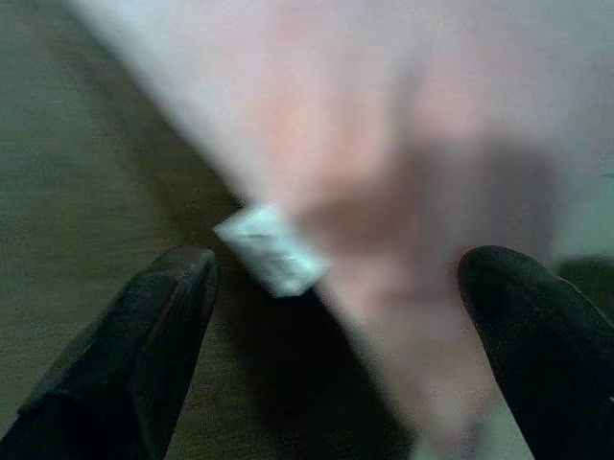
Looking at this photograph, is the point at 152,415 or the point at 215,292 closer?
the point at 152,415

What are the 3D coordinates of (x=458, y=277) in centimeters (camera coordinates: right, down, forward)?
(3.9, 1.2, 10.2)

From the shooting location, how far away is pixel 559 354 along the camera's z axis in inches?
2.60

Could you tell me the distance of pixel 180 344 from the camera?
7.5cm

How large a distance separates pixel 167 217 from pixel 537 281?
4.44 inches

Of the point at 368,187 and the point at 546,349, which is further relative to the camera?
the point at 368,187

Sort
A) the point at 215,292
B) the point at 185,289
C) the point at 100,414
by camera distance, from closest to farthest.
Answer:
the point at 100,414
the point at 185,289
the point at 215,292

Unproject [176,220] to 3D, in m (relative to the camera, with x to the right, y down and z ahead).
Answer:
(-0.046, -0.003, 0.138)

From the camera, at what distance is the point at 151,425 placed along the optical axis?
0.066 meters

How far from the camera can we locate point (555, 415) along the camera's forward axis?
69 mm

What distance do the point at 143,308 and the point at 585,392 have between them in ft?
0.239

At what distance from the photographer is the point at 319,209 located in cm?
12.2

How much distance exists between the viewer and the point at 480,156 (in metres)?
0.119

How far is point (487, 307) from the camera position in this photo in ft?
0.296

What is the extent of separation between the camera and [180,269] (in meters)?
0.081

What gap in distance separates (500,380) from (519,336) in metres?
0.015

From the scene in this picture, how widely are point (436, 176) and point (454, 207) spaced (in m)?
0.010

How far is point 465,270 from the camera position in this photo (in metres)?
0.098

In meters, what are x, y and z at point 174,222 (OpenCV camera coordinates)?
(-0.046, -0.003, 0.138)

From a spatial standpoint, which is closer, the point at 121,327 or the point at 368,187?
the point at 121,327

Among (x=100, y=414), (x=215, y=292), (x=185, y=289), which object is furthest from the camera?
(x=215, y=292)
